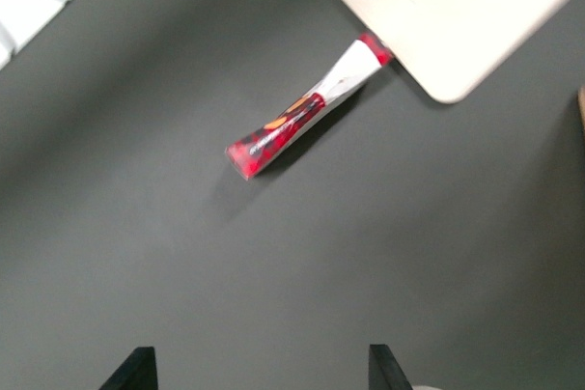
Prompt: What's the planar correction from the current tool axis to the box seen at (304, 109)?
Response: 3.2 cm right, 13.9 cm up

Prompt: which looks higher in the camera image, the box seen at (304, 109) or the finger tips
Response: the box seen at (304, 109)

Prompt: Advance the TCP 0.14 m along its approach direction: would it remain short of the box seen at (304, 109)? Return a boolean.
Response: true

